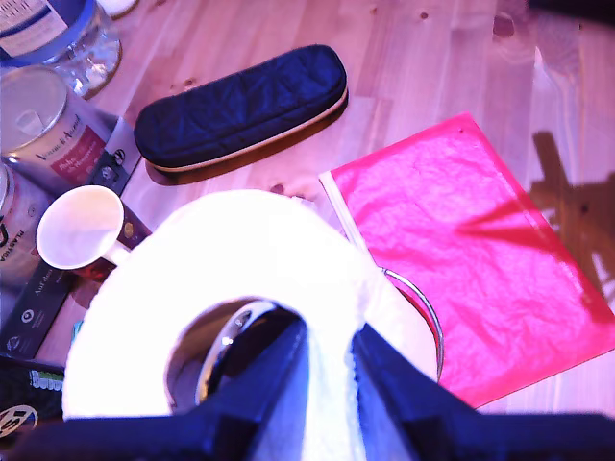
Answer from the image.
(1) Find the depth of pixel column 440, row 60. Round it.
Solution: Approx. 49 cm.
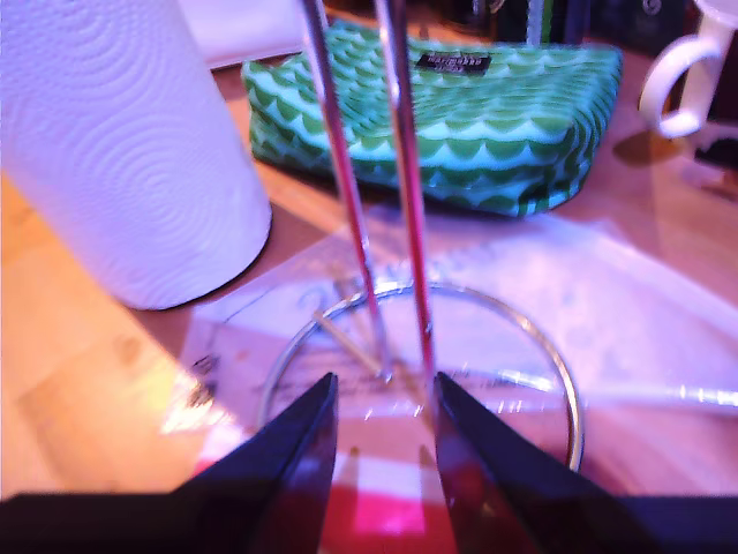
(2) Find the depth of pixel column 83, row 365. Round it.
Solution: Approx. 27 cm.
